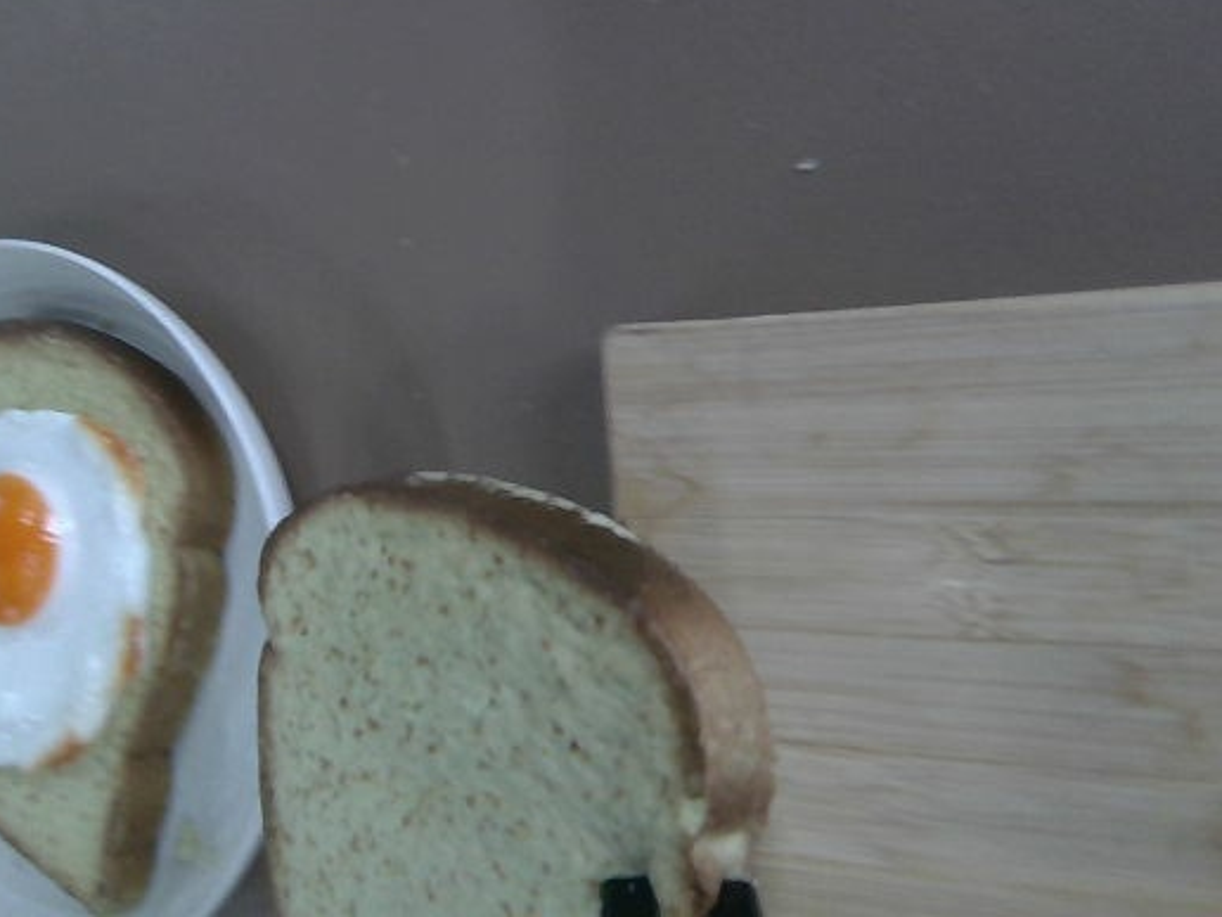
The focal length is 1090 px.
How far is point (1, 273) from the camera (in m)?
0.31
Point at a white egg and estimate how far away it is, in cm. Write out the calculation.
Position in the image: (20, 690)
Opposite edges: (3, 764), (35, 410)
Size in pixels = sqrt((35 - 3)**2 + (764 - 410)**2) = 355 px
Physical size ~ 9.5 cm
Distance = focal length * physical size / size in pixels = 1090 * 9.5 / 355 = 29.2 cm
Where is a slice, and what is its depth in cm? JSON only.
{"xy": [515, 714], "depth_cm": 15.4}
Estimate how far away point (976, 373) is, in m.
0.21
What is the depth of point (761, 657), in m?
0.22
